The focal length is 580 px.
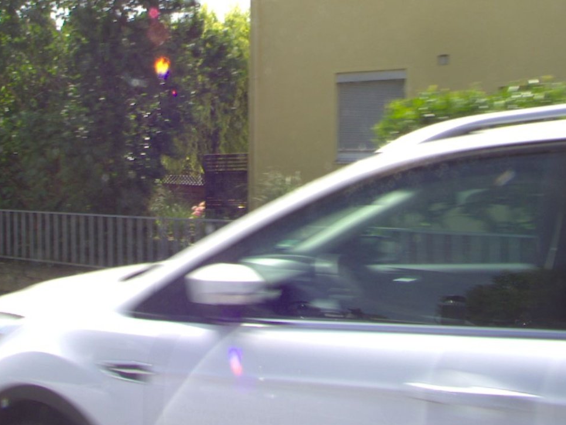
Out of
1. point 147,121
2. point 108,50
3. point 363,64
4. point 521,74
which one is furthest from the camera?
point 363,64

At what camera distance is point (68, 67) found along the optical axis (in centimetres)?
851

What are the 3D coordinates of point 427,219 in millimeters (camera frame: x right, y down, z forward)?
(373, 14, 1617)

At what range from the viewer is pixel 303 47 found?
987 cm

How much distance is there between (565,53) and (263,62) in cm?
451

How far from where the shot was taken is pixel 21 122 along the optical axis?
7.23 metres

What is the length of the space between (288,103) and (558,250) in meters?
7.61

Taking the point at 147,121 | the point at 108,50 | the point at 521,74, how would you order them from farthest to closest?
1. the point at 521,74
2. the point at 147,121
3. the point at 108,50

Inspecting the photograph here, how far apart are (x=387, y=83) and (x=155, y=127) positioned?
3852mm

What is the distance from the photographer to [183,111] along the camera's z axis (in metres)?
9.14

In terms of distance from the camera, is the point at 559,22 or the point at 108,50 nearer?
the point at 108,50

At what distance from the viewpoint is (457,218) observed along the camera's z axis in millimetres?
1570

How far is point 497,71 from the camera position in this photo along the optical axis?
905 cm

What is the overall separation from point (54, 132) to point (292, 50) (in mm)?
4656

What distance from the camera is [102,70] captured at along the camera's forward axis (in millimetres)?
7098

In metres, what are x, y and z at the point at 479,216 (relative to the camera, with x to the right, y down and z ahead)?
(0.49, 0.01, 1.58)

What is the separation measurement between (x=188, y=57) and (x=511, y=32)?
4.79m

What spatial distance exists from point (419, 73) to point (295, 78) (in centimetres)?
199

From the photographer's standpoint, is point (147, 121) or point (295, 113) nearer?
point (147, 121)

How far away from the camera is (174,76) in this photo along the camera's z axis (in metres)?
7.22

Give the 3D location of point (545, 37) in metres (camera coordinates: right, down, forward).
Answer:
(3.69, -2.42, 8.82)

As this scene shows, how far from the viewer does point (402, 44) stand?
9415 millimetres

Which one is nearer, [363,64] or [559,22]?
[559,22]
